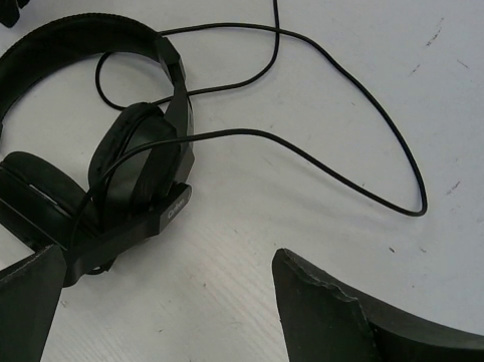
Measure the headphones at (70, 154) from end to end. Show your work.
Real size ≈ 17.7 cm
Endpoints: (1, 224), (175, 50)
Size in pixels = sqrt((175 - 1)^2 + (224 - 50)^2) = 246 px
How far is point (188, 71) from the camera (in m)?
0.331
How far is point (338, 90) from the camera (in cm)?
31.8
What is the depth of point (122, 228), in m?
0.235
